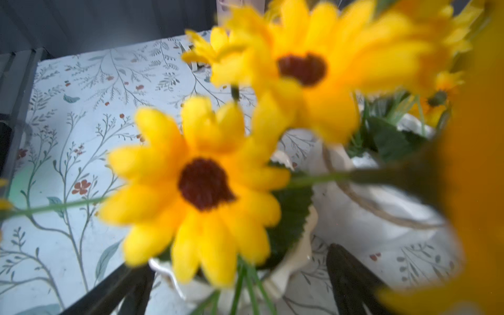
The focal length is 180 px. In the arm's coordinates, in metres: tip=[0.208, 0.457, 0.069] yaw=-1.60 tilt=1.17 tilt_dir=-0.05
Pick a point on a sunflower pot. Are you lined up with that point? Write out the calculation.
Sunflower pot: at (293, 268)
Spot straight below the gripper: (241, 273)
Gap right in the picture ≈ 0.018 m
Gap up in the picture ≈ -0.009 m (measured in the arm's xy plane; from this camera angle, the point appears above the landing spot)
Picture right, in the arm's axes = (cos(yaw), sin(yaw)) = (cos(-1.60), sin(-1.60)) = (-0.029, -1.000)
Picture up, in the arm's axes = (-sin(yaw), cos(yaw)) = (1.000, -0.029)
Move = gap right × picture right + gap up × picture up = 0.018 × (-0.029, -1.000) + (-0.009) × (1.000, -0.029) = (-0.010, -0.018) m
Goal = tip + move = (0.208, 0.457) + (-0.010, -0.018) = (0.198, 0.439) m
Length of the move = √((-0.010)² + (-0.018)²) = 0.021 m
Lined up (within 0.02 m)? 0.021 ≥ 0.02, so no
